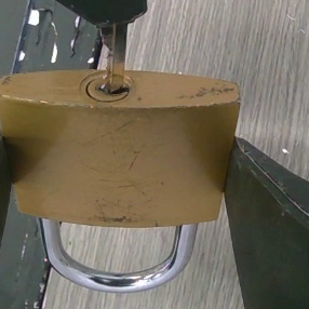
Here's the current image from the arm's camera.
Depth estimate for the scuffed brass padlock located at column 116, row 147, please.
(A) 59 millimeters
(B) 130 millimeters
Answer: B
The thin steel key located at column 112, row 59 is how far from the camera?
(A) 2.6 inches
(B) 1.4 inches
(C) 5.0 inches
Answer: C
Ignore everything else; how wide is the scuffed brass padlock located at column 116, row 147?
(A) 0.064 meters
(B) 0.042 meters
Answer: A
